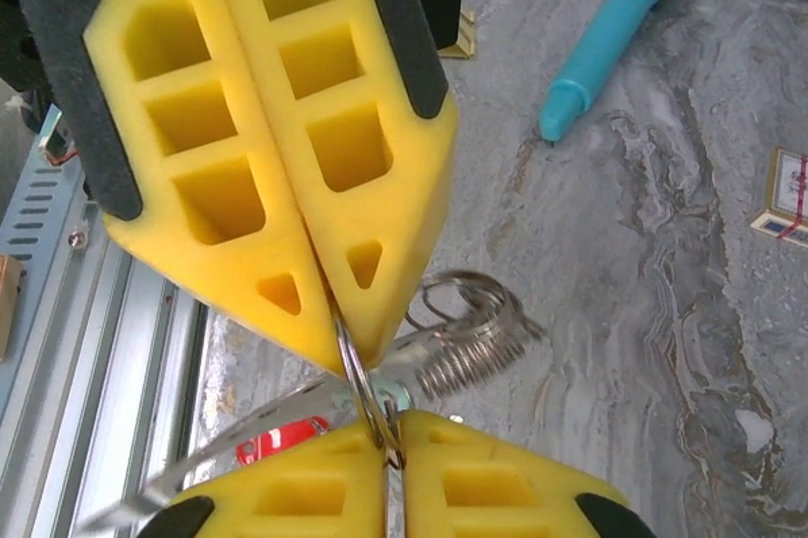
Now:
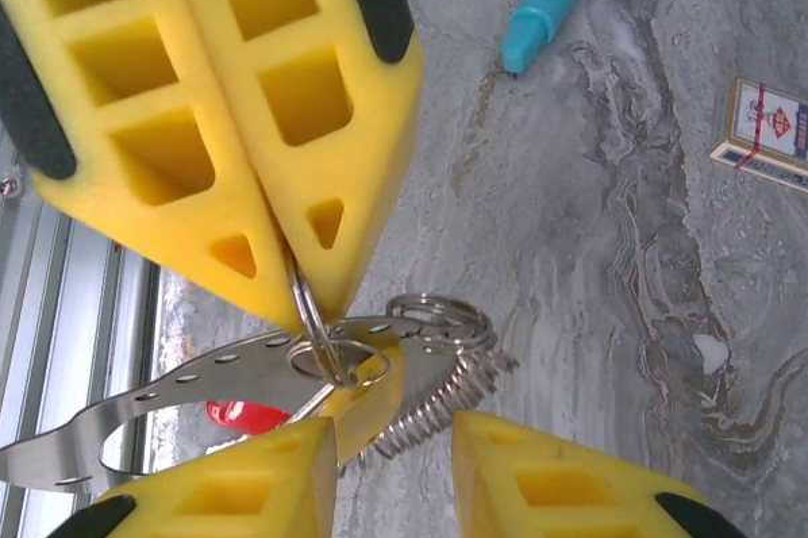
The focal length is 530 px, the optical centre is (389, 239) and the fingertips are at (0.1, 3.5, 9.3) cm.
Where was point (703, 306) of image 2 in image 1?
[745, 380]
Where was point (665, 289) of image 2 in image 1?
[704, 361]
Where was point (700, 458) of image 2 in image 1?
out of view
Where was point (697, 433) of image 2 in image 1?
[741, 516]
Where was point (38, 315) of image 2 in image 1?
[93, 363]
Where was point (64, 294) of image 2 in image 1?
[118, 340]
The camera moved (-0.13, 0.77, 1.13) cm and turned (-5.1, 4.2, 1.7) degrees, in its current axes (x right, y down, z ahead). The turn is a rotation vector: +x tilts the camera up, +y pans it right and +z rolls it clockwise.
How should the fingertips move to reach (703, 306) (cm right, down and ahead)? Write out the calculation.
Match in image 1: (745, 380)
Lens distortion: small
Corrected for the turn = (745, 380) rotated by (5.1, -4.2, -1.7) degrees = (689, 316)
Disparity in x = 689 - 703 = -14 px
Pixels from centre = 689 - 389 = 300 px
Depth = (focal length · move right - pixels from centre · move ahead) / disparity = (530 · (-0.13) - 300 · 1.13) / (-14) = (-68.9 - 339) / (-14) = -407.9 / (-14) = 29.1 cm
Right of the camera ≈ 17.4 cm
Down from the camera ≈ 3.7 cm
From the fingertips = (right, down, depth) - fingertips = (17.4, 3.7, 29.1) - (0.1, 3.5, 9.3) = (17.3, 0.2, 19.8) cm
Between the fingers? no
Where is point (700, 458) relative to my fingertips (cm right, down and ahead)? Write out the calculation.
Match in image 1: out of view, so can't triangulate
Depth by eye ≈ 26.0 cm
Right of the camera ≈ 15.5 cm
Down from the camera ≈ 10.9 cm
From the fingertips = (right, down, depth) - fingertips = (15.5, 10.9, 26.0) - (0.1, 3.5, 9.3) = (15.4, 7.4, 16.7) cm
Between the fingers? no
